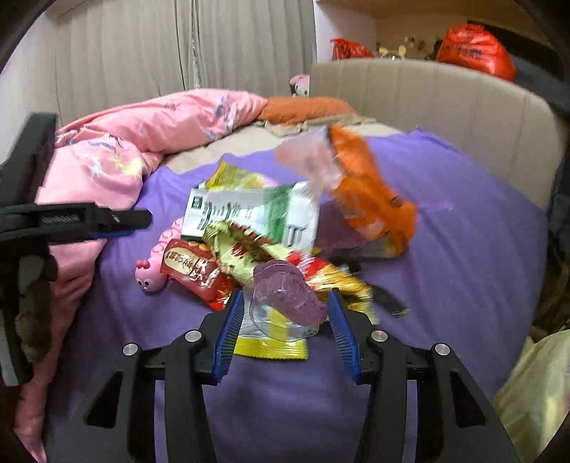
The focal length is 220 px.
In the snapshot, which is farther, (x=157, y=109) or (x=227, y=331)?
(x=157, y=109)

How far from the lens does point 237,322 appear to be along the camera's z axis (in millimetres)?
98

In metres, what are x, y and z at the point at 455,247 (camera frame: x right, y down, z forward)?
(0.210, 0.011, 0.212)

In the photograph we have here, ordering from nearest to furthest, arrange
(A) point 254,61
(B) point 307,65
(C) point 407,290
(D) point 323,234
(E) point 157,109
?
1. (C) point 407,290
2. (D) point 323,234
3. (E) point 157,109
4. (A) point 254,61
5. (B) point 307,65

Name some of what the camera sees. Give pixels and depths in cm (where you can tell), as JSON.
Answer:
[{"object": "red packet", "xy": [192, 267], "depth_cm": 18.6}, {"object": "orange bag", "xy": [370, 199], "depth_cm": 15.5}, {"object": "clear plastic cup", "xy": [285, 299]}, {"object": "yellow wrapper", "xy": [274, 345], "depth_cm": 14.6}, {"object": "carton", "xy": [249, 213], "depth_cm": 19.8}]

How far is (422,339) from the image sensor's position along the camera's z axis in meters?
0.137

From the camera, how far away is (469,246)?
0.211 meters

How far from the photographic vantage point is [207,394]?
122mm

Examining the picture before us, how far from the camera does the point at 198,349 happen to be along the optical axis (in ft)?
0.220

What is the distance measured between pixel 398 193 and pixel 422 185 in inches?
2.89

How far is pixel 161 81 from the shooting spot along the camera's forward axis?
128.1cm

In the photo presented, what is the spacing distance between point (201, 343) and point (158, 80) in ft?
6.878

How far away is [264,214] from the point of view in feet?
0.621

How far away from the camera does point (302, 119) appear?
2.295 feet

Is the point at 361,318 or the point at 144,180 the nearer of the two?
the point at 361,318

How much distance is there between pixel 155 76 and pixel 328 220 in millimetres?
2008

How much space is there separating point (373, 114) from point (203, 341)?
3.551 ft

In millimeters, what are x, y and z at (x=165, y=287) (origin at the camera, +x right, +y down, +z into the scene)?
(-128, 52, 206)
